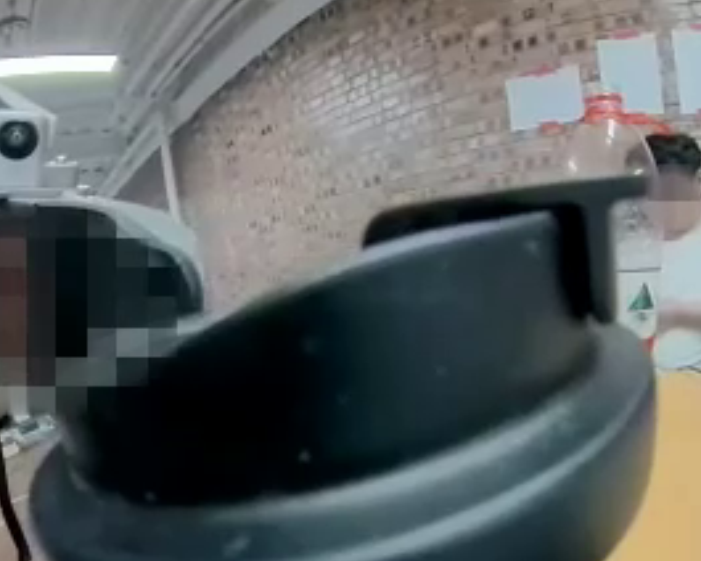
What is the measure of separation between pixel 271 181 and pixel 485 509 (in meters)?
3.00

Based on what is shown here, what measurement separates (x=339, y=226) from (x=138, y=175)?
306.5cm

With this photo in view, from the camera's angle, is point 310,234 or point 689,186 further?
point 310,234

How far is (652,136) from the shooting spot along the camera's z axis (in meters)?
0.95

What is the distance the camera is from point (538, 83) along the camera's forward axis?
1495mm

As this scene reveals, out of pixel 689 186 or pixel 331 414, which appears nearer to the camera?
pixel 331 414

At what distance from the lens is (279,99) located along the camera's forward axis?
269.2cm

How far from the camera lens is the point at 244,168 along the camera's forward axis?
10.213ft

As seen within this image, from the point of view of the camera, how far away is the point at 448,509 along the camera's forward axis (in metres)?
0.04

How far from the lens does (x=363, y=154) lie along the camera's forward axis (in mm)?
2226

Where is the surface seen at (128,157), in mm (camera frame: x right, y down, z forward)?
(-2468, -1464, 4315)

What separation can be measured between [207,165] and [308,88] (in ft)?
4.85

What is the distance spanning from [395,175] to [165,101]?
285.5 centimetres

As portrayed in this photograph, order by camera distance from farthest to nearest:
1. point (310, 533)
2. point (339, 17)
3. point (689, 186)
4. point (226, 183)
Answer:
point (226, 183) → point (339, 17) → point (689, 186) → point (310, 533)

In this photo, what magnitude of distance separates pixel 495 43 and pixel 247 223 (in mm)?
2207

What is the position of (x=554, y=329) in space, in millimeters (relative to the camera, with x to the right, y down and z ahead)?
(30, 6, 54)

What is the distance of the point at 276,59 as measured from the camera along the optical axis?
2650mm

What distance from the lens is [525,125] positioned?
5.133 ft

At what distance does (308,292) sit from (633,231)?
319 mm

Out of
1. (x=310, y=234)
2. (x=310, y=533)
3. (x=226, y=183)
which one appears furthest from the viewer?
(x=226, y=183)

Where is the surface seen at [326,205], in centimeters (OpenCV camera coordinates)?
(-14.6, -46.3, 250.1)

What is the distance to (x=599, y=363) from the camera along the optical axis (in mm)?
59

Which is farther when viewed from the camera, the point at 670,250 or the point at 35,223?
the point at 670,250
